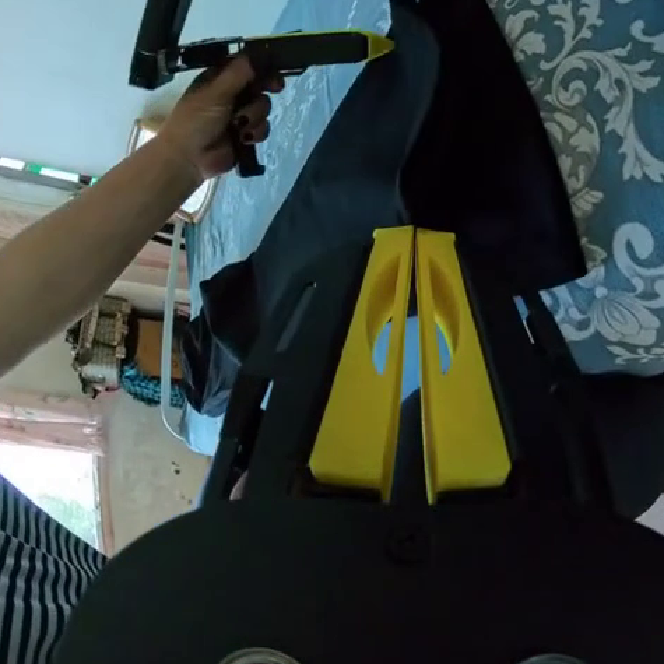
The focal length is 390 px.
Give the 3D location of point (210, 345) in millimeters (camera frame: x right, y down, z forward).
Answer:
(-353, 48, 1145)

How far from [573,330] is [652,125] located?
0.134 metres

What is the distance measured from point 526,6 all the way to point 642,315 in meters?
0.266

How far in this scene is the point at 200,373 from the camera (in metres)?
1.192

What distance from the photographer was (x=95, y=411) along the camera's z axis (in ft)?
12.213

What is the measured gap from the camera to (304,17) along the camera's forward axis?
0.808 m

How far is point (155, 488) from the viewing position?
12.528ft

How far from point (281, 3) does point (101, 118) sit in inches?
38.38

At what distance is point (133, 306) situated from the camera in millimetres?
3408

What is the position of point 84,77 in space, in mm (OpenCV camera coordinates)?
(-1052, -919, 1214)

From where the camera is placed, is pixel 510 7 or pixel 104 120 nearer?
pixel 510 7

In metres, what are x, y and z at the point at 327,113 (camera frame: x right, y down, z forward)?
(-0.018, -0.353, 0.584)

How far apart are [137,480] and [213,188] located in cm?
339.1

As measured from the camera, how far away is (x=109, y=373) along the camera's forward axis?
3159 mm

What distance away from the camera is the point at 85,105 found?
1358mm

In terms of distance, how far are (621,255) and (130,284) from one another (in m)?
3.378

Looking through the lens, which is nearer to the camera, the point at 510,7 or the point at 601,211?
the point at 601,211

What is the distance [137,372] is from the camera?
330.9 cm

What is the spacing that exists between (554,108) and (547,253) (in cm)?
10.7

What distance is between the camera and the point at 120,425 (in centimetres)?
383.8

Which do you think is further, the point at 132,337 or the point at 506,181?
the point at 132,337

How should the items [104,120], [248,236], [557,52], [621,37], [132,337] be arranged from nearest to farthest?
[621,37] < [557,52] < [248,236] < [104,120] < [132,337]

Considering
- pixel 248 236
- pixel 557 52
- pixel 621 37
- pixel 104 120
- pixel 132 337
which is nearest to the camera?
pixel 621 37
